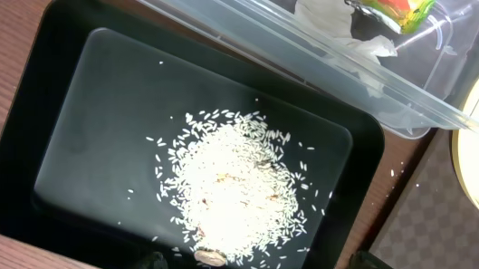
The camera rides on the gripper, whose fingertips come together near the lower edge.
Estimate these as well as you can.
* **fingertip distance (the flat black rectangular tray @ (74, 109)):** 23.2 centimeters.
